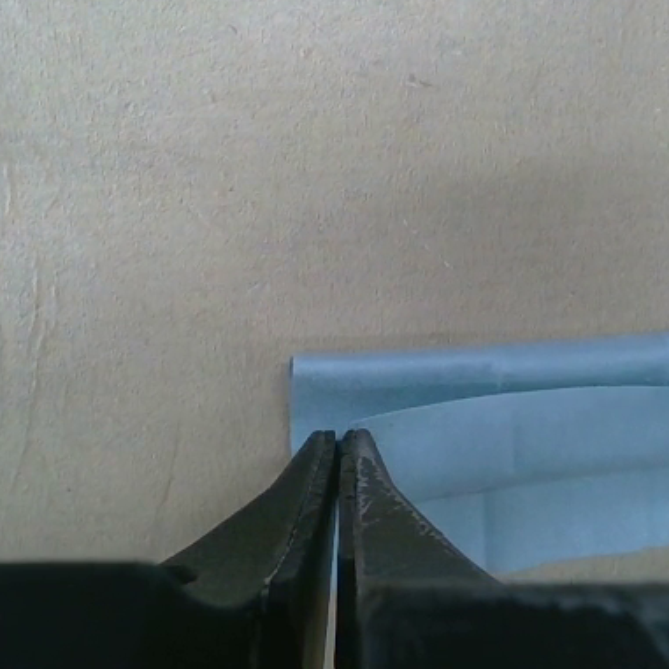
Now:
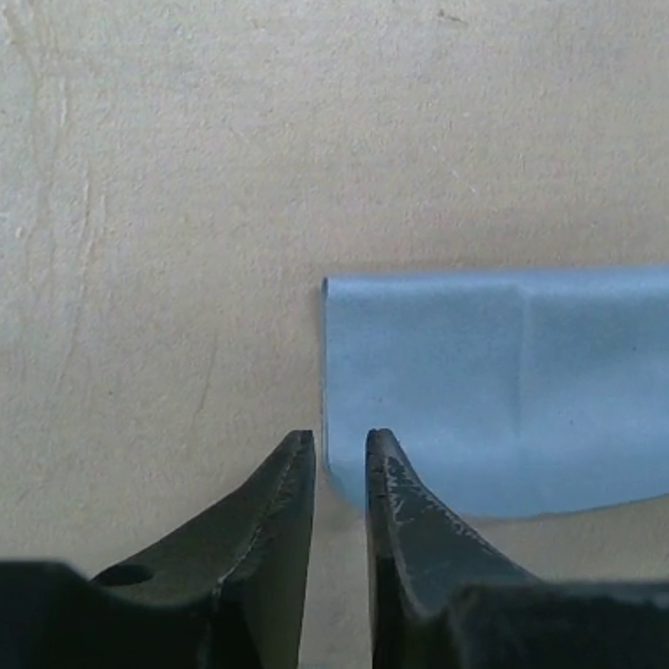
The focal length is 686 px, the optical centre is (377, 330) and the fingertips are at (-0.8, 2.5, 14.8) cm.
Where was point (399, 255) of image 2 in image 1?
[369, 334]
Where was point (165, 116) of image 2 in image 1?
[118, 200]
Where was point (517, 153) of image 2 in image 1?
[492, 224]
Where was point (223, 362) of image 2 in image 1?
[187, 453]
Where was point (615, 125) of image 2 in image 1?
[595, 190]
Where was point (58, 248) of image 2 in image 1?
[8, 343]
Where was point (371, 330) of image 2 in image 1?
[338, 408]
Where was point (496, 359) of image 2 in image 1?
[470, 431]
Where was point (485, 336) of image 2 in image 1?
[458, 409]
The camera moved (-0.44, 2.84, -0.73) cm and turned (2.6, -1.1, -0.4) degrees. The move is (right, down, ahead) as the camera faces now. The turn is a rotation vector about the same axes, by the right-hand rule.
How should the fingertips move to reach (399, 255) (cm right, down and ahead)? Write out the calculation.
Same point in image 1: (369, 334)
Lens distortion: small
Without the rotation = (369, 334) rotated by (-2.6, 1.1, 0.4) degrees = (382, 365)
Disparity in y = 365 − 255 = 110 px
Pixels from centre = 365 − 330 = 35 px
Depth = (focal length × move down − pixels from centre × move ahead) / disparity = (686 × 2.84 − 35 × (-0.73)) / 110 = (1948.24 − (-25.55)) / 110 = 1973.79 / 110 = 17.9 cm
Right of the camera = (x − centre x) × depth / focal length = (399 − 377) × 17.9 / 686 = 0.6 cm
Down from the camera = (y − centre y) × depth / focal length = (255 − 330) × 17.9 / 686 = -2.0 cm
From the fingertips = (right, down, depth) − fingertips = (0.6, -2.0, 17.9) − (-0.8, 2.5, 14.8) = (1.4, -4.5, 3.1) cm
If I closed now, would that point be between the fingertips? no
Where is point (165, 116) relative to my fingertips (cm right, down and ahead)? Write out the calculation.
Same point in image 1: (118, 200)
Lens distortion: small
Without the rotation = (118, 200) rotated by (-2.6, 1.1, 0.4) degrees = (136, 231)
Disparity in y = 231 − 116 = 115 px
Pixels from centre = 231 − 330 = -99 px
Depth = (focal length × move down − pixels from centre × move ahead) / disparity = (686 × 2.84 − (-99) × (-0.73)) / 115 = (1948.24 − 72.27) / 115 = 1875.97 / 115 = 16.3 cm
Right of the camera = (x − centre x) × depth / focal length = (165 − 377) × 16.3 / 686 = -5.0 cm
Down from the camera = (y − centre y) × depth / focal length = (116 − 330) × 16.3 / 686 = -5.1 cm
From the fingertips = (right, down, depth) − fingertips = (-5.0, -5.1, 16.3) − (-0.8, 2.5, 14.8) = (-4.2, -7.6, 1.5) cm
If I closed now, would that point be between the fingertips? no
